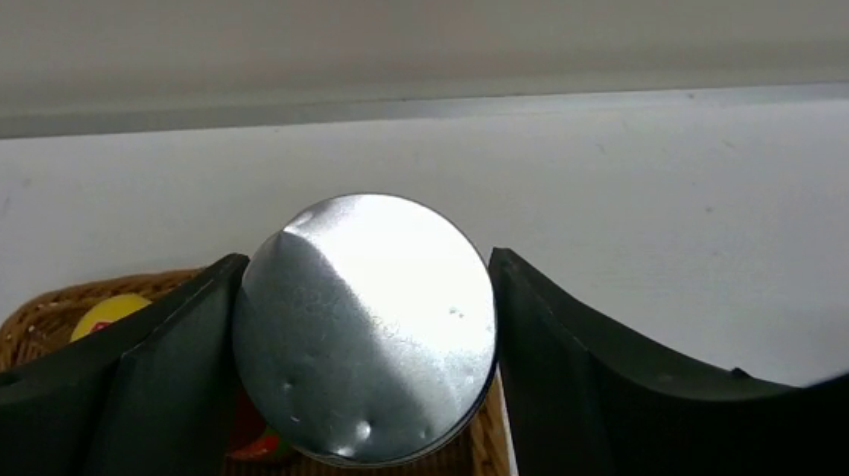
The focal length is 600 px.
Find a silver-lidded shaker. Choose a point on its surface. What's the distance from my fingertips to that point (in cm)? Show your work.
Where the fingertips would meet: pixel (370, 265), depth ~ 14.9 cm
Silver-lidded shaker: pixel (365, 329), depth ~ 12.4 cm
Ahead = object depth - fingertip depth = 12.4 - 14.9 = -2.5 cm
Right of the fingertips ~ 0.0 cm
Down from the fingertips ~ 1.0 cm
Total distance = sqrt(ahead**2 + right**2 + down**2) = sqrt((-2.5)**2 + 0.0**2 + 1.0**2) = 2.7 cm
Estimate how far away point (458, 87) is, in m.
0.49
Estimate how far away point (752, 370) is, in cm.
34.6
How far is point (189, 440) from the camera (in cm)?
10.2
